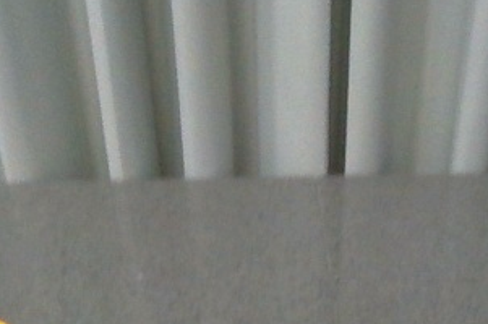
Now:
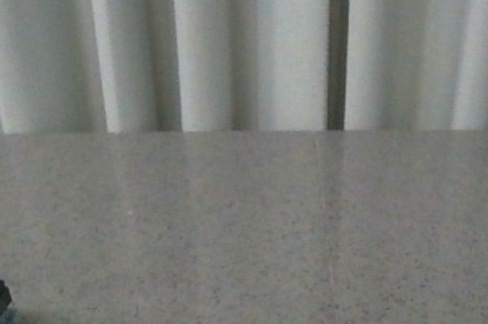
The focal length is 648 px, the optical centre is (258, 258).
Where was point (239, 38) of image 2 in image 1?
[240, 85]
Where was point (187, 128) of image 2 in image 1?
[189, 174]
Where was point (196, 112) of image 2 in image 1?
[198, 154]
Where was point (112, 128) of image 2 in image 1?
[115, 175]
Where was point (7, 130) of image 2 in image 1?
[10, 179]
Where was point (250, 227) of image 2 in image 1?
[259, 293]
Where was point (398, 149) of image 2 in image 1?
[399, 198]
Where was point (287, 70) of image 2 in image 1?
[289, 117]
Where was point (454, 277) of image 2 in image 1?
out of view
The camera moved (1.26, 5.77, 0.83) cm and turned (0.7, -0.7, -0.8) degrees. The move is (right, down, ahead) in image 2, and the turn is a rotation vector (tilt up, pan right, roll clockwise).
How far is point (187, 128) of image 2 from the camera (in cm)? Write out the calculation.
Same point in image 1: (189, 174)
Lens distortion: small
With the camera's turn undone = (189, 174) rotated by (-0.7, 0.7, 0.8) degrees = (198, 181)
Disparity in y = 181 - 128 = 53 px
Pixels from centre = 181 - 258 = -77 px
Depth = (focal length * move down - pixels from centre * move ahead) / disparity = (648 * 5.77 - (-77) * 0.83) / 53 = (3738.96 - (-63.91)) / 53 = 3802.87 / 53 = 71.8 cm
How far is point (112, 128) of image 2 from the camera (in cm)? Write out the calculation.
Same point in image 1: (115, 175)
Lens distortion: small
With the camera's turn undone = (115, 175) rotated by (-0.7, 0.7, 0.8) degrees = (125, 181)
Disparity in y = 181 - 128 = 53 px
Pixels from centre = 181 - 258 = -77 px
Depth = (focal length * move down - pixels from centre * move ahead) / disparity = (648 * 5.77 - (-77) * 0.83) / 53 = (3738.96 - (-63.91)) / 53 = 3802.87 / 53 = 71.8 cm
